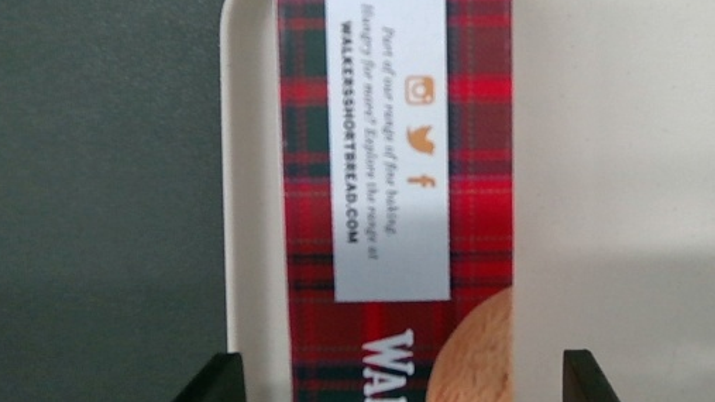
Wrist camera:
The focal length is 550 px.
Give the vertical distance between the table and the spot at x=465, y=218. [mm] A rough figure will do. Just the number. 68
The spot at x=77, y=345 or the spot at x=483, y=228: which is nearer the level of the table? spot at x=77, y=345
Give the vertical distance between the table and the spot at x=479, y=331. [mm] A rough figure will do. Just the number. 68
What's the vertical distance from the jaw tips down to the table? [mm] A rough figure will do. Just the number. 20
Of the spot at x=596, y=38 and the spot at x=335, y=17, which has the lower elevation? spot at x=596, y=38
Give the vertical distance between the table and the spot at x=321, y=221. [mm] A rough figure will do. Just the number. 67
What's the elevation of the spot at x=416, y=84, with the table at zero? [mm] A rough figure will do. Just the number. 69
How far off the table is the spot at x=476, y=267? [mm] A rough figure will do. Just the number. 68
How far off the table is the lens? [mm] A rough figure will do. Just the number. 182
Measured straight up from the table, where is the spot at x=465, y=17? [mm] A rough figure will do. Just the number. 70
